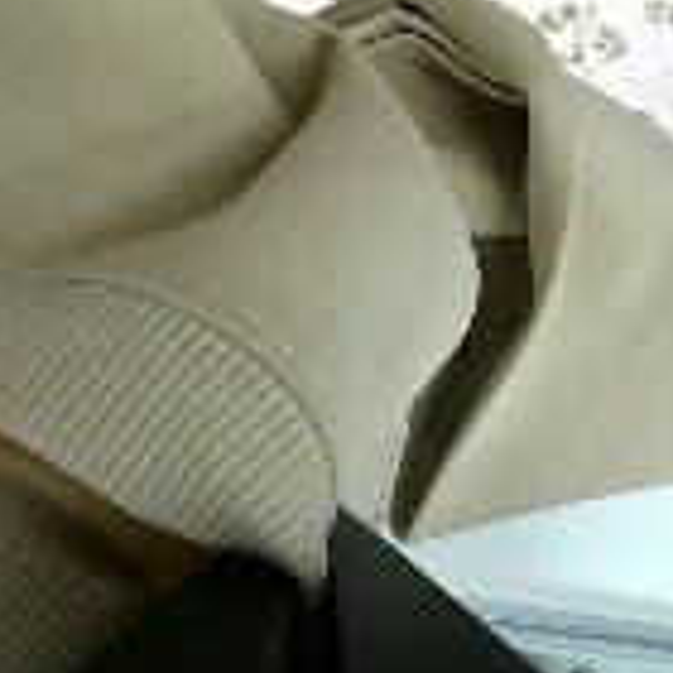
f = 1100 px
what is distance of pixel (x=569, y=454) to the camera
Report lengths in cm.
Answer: 37.7 cm
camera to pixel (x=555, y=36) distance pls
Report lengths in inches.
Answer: 12.9 in
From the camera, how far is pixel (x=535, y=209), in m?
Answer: 0.302 m
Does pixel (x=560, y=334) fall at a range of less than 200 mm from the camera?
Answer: nope
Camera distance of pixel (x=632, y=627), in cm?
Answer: 45.3 cm
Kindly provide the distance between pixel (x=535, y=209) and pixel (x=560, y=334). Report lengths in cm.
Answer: 4.8 cm
